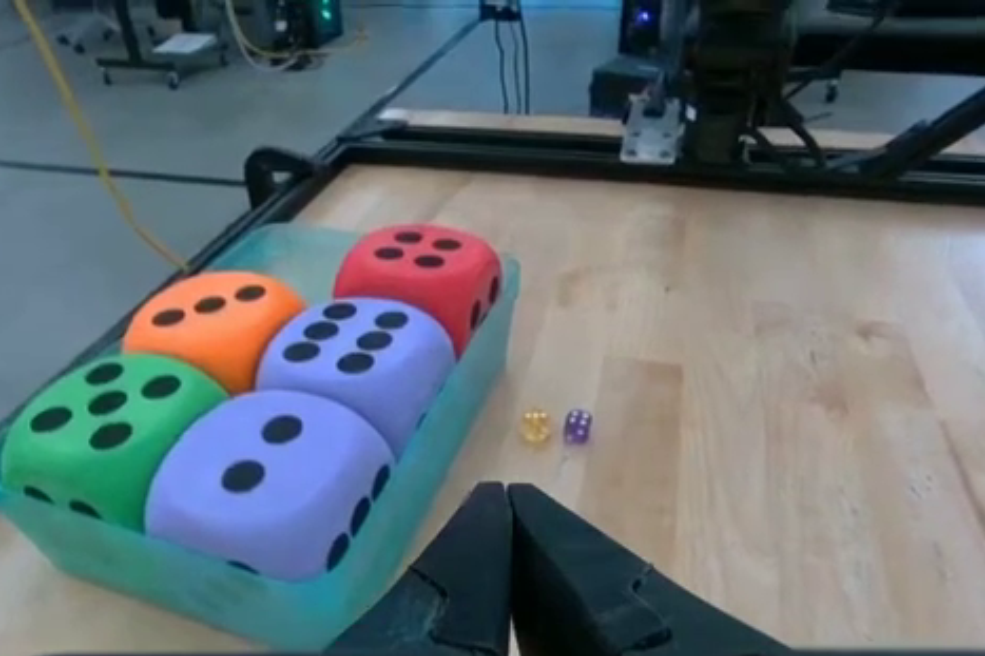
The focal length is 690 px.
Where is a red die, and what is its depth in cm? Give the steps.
Pixel: (425, 264)
Opposite edges: (357, 243), (490, 306)
Size in the image = sqrt((490 - 357)**2 + (306 - 243)**2) = 147 px
True size ~ 8.5 cm
Distance = focal length * true size / size in the image = 690 * 8.5 / 147 = 39.9 cm
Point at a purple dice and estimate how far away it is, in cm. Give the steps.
Pixel: (275, 471)
Opposite edges: (175, 443), (367, 514)
Size in the image = sqrt((367 - 175)**2 + (514 - 443)**2) = 205 px
True size ~ 8.3 cm
Distance = focal length * true size / size in the image = 690 * 8.3 / 205 = 27.9 cm
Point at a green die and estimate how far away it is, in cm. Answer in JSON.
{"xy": [91, 435], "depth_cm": 28.1}
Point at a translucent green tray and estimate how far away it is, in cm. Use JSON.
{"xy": [290, 614], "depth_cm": 26.0}
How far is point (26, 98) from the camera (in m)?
3.839
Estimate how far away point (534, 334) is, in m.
0.465
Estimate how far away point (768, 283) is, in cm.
50.1
